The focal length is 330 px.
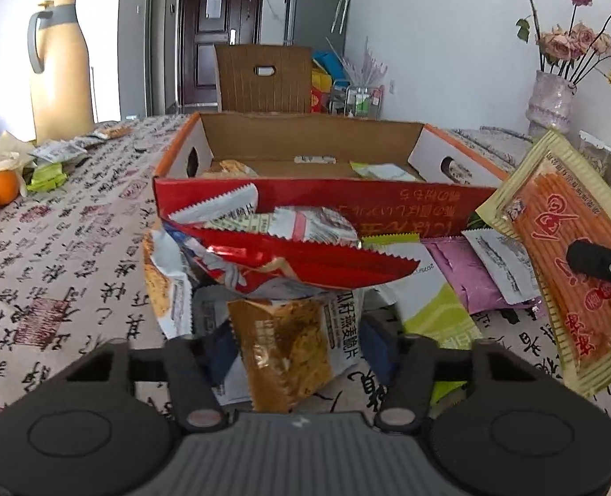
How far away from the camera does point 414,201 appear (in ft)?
0.819

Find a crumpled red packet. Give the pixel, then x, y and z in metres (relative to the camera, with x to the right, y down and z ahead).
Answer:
[305, 258], at (0.000, 0.004, 0.121)

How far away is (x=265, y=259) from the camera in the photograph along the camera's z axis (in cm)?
12.1

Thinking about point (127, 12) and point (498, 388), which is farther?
point (127, 12)

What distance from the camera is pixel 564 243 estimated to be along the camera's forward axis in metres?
0.166

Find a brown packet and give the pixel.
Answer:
[287,357]

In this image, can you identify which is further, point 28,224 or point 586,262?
point 28,224

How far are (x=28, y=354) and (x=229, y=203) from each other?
0.171 meters

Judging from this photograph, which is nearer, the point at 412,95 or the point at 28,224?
the point at 28,224

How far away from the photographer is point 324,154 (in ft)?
1.488

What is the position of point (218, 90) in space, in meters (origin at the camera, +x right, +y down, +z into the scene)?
(-0.317, -0.577, 1.085)

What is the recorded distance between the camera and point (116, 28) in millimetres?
1863

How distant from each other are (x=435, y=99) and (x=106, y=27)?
2.489 meters

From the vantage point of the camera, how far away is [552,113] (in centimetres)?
62.0

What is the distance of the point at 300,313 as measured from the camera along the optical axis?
0.140m

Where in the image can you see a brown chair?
(265, 77)

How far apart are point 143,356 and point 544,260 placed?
9.05 inches

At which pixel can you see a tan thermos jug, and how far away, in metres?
(62, 75), 0.437 metres

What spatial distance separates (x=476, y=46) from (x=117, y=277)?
1.459 m

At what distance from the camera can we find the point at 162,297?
180 mm

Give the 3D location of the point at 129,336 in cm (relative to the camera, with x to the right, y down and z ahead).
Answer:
(-11.1, 5.7, 18.3)
